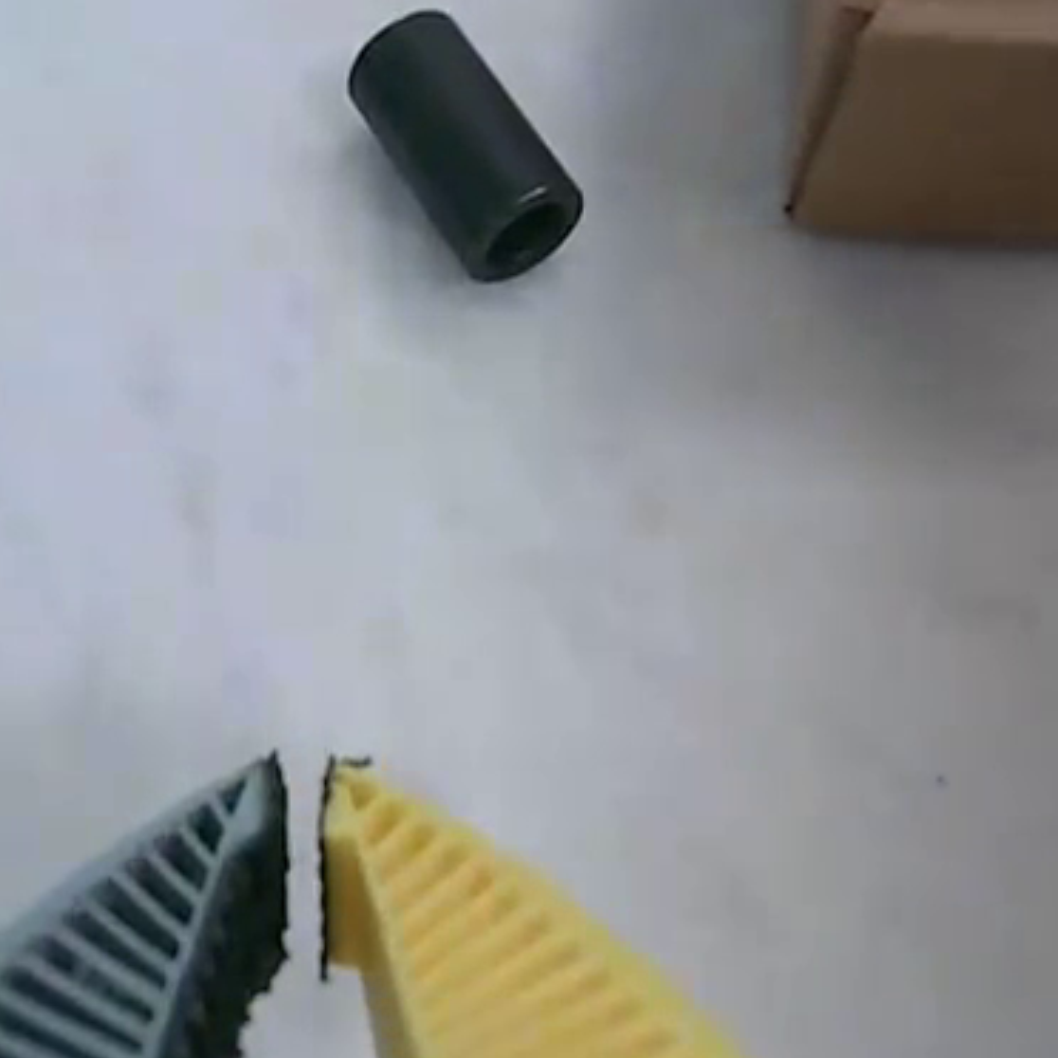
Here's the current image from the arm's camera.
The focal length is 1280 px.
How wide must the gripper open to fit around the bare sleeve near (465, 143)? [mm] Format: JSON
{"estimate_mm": 18}

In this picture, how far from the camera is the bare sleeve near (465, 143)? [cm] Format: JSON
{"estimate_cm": 17.2}

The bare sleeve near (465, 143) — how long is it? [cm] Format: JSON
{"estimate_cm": 3.9}

